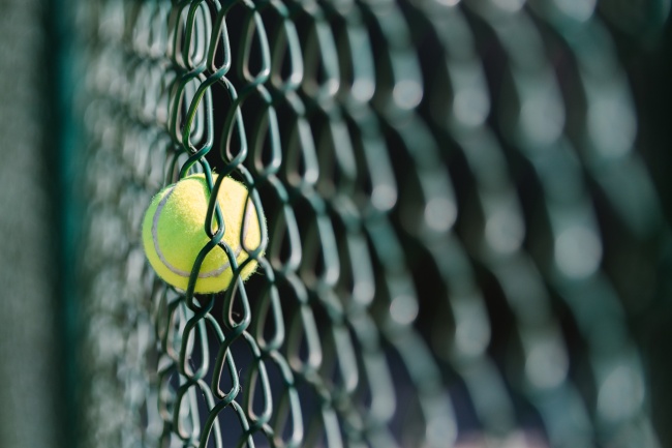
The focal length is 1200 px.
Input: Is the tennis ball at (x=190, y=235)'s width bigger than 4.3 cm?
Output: Yes.
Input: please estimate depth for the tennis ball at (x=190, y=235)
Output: The tennis ball at (x=190, y=235) has a depth from the camera of 64.9 cm.
